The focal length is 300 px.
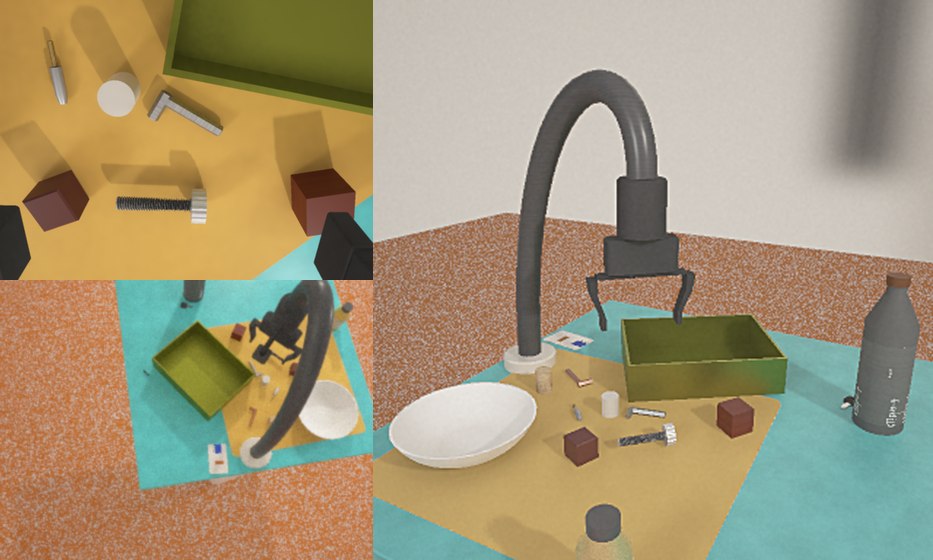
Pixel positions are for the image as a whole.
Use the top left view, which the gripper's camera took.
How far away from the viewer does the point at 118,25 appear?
0.207 meters

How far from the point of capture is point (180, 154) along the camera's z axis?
0.246m

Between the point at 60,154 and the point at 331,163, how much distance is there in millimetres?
228

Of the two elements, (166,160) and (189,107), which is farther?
(166,160)

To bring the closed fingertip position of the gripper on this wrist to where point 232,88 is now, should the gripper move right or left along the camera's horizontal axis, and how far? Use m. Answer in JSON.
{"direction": "right", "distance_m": 0.039}

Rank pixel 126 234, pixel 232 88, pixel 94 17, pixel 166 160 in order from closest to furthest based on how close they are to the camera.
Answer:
pixel 94 17
pixel 232 88
pixel 166 160
pixel 126 234

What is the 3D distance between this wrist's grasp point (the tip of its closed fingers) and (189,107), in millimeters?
137

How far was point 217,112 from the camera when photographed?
23.2 centimetres

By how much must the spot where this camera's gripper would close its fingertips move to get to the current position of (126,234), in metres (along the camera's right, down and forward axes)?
(-0.053, 0.057, 0.180)

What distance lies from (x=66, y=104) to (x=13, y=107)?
0.041 metres

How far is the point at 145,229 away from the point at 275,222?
0.398 feet

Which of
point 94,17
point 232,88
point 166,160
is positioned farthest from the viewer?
point 166,160

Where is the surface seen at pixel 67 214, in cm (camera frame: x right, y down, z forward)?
(-9.3, 5.9, 23.1)

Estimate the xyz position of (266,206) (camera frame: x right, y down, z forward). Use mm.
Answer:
(73, 60, 268)

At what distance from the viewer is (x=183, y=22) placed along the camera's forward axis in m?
0.203

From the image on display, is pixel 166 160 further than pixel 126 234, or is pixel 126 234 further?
pixel 126 234

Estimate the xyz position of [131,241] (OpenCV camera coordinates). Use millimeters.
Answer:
(-53, 97, 283)

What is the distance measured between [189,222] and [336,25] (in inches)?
7.81

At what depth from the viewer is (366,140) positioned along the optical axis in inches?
9.55

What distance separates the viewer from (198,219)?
0.782 feet

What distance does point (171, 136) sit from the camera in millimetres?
240

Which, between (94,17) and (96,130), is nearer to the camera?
(94,17)

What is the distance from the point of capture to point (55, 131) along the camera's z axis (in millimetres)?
238

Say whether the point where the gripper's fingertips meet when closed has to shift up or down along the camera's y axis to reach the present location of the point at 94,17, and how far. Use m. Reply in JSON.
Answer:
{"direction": "up", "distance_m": 0.117}

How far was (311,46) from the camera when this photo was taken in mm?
210

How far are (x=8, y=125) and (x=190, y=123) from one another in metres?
0.145

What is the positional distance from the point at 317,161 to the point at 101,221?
199mm
